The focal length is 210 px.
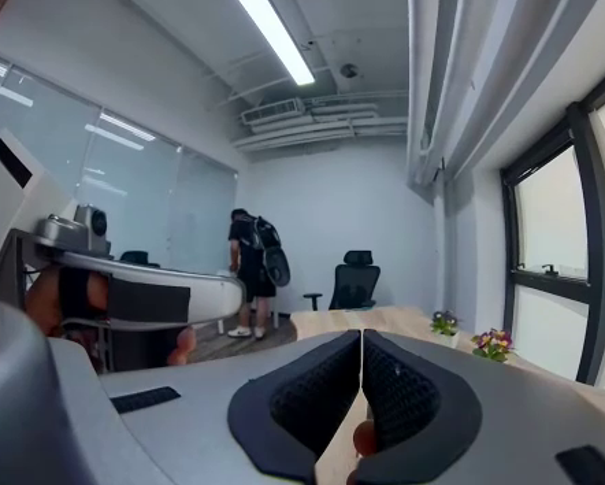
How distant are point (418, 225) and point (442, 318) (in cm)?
212.3

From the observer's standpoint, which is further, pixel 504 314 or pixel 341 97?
pixel 341 97

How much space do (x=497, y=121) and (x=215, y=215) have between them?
341.4 centimetres

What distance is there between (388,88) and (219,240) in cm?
322.4

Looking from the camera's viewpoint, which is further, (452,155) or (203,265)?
(203,265)

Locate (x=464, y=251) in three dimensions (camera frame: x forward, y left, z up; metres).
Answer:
(1.544, -1.498, -0.105)

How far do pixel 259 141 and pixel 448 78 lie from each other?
281.7 cm

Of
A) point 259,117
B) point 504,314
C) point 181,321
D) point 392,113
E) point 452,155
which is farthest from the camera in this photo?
point 259,117

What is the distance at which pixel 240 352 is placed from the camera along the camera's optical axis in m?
2.179

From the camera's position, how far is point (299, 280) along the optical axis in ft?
10.183

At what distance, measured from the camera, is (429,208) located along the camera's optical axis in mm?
2323

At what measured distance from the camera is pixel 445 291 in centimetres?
185.3

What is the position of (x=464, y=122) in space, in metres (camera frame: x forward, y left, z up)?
(1.020, -1.097, 0.867)

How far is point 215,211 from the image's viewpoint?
3.129 metres

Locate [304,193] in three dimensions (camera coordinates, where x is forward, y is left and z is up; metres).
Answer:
(3.105, -0.017, 0.730)

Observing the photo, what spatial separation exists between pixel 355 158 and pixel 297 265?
70.41 inches

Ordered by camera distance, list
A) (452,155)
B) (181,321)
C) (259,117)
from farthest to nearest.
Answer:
(259,117)
(452,155)
(181,321)

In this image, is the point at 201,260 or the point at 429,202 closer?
the point at 429,202

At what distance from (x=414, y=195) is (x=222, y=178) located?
2.853 m

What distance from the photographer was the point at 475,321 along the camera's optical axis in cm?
121.0

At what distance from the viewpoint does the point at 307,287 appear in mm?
3050

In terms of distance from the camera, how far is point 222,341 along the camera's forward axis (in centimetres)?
241.7

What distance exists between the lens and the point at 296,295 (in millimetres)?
3127
